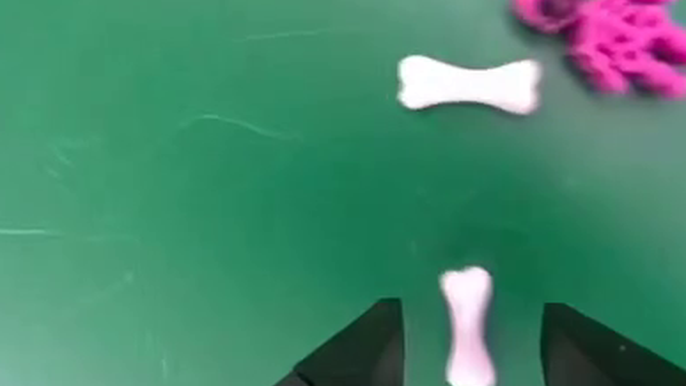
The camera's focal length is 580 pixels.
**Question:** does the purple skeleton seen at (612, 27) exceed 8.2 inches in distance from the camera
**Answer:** no

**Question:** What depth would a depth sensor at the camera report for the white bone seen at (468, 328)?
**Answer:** about 4.3 inches

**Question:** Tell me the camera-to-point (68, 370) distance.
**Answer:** about 4.9 inches

